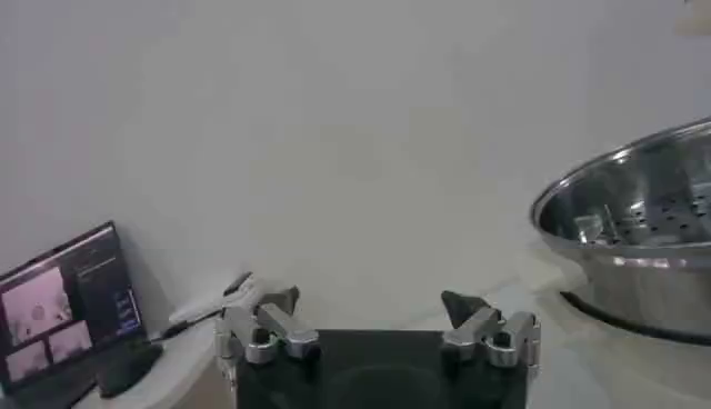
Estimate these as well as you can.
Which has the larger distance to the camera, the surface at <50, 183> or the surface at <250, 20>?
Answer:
The surface at <50, 183>
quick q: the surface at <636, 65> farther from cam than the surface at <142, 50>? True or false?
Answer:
False
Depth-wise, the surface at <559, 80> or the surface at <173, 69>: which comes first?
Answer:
The surface at <559, 80>
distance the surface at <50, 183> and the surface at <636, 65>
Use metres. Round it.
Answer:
1.16 m
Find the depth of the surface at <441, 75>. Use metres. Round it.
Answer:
0.65 m
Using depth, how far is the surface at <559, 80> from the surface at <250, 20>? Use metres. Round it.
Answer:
0.56 m
